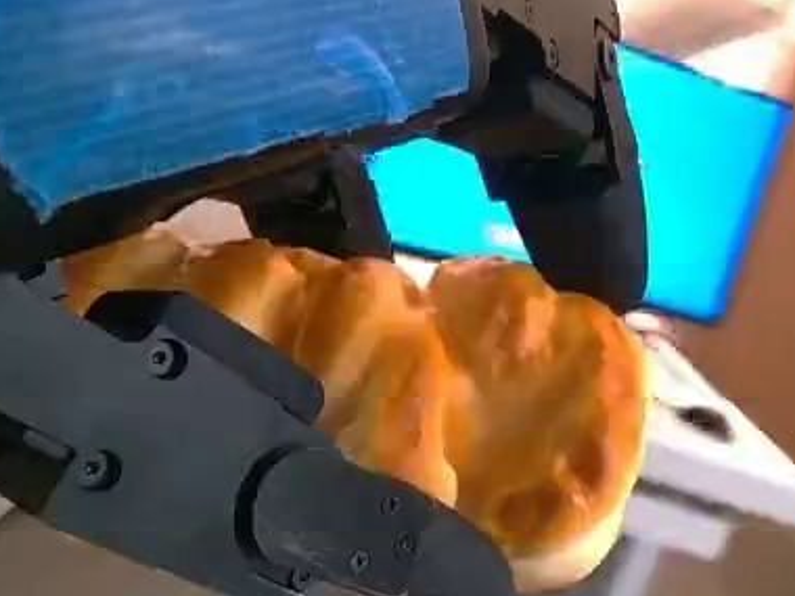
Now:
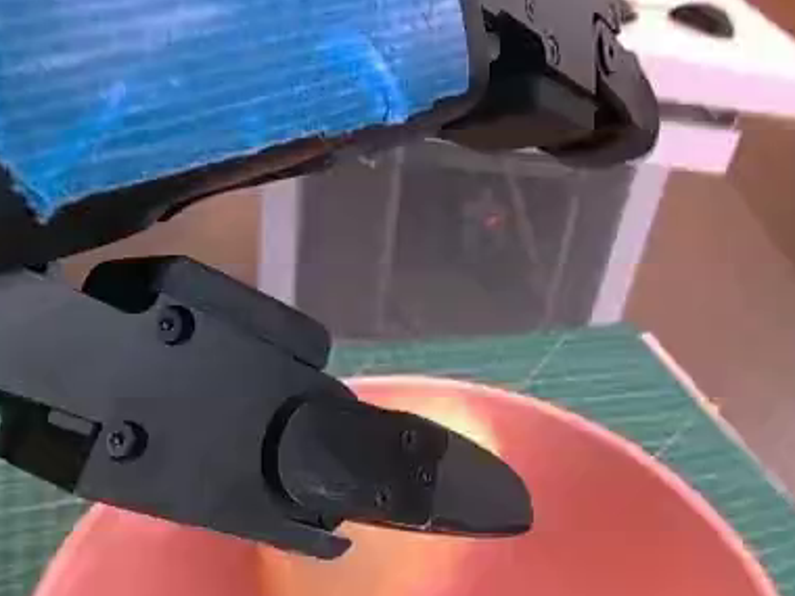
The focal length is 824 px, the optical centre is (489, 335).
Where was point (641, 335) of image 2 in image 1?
out of view
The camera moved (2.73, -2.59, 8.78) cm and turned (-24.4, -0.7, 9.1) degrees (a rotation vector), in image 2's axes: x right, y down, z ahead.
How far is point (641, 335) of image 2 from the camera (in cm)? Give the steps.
In image 1: out of view, so can't triangulate
Estimated depth ≈ 50.8 cm
